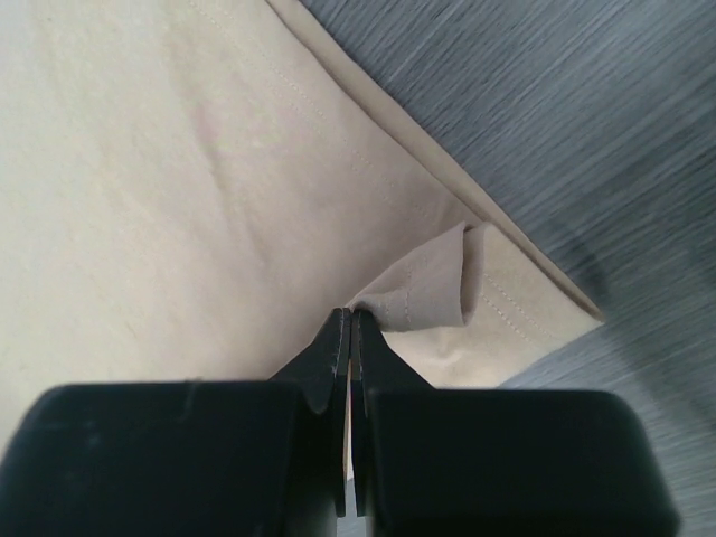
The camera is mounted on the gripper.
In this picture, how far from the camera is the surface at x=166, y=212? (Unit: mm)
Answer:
About 228 mm.
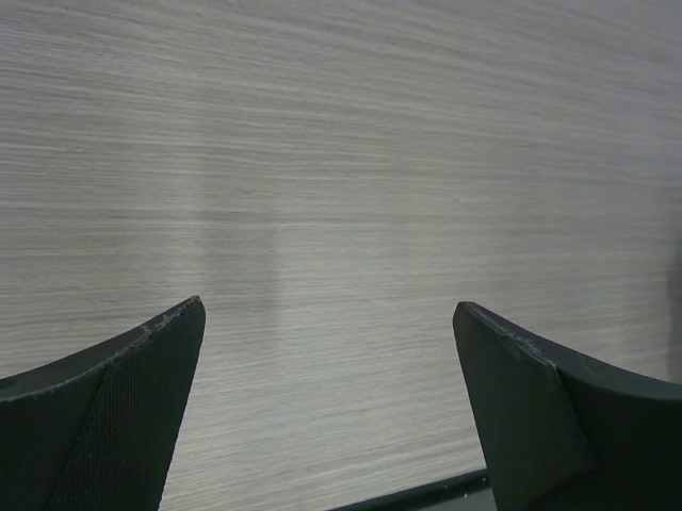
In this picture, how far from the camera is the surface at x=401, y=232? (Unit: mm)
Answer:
About 358 mm.
